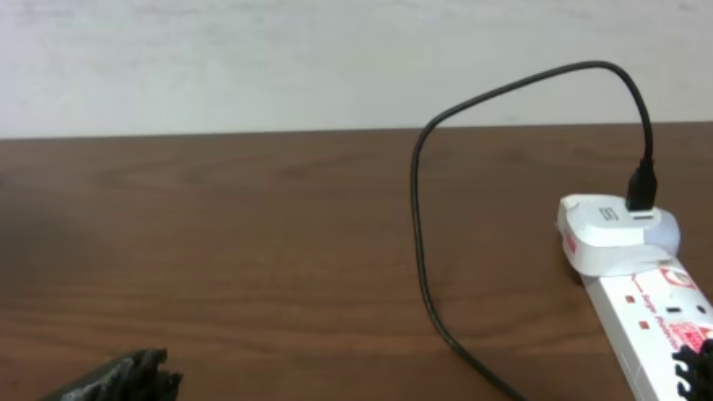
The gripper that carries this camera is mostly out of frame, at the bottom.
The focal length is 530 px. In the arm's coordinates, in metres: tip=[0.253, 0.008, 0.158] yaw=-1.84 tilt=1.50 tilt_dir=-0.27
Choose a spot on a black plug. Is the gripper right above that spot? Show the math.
Black plug: pixel (640, 197)
Going straight down, the gripper lands: below the picture
Gap right in the picture ≈ 0.142 m
Gap up in the picture ≈ 0.233 m
Picture right, in the arm's axes = (cos(yaw), sin(yaw)) = (cos(-1.84), sin(-1.84)) = (-0.266, -0.964)
Picture up, in the arm's axes = (-sin(yaw), cos(yaw)) = (0.964, -0.266)
Move = gap right · picture right + gap up · picture up = 0.142 · (-0.266, -0.964) + 0.233 · (0.964, -0.266) = (0.187, -0.199) m
Target = tip + move = (0.253, 0.008) + (0.187, -0.199) = (0.440, -0.191) m
Length of the move = √(0.187² + (-0.199)²) = 0.273 m
Lined up (within 0.02 m)? 0.273 ≥ 0.02, so no
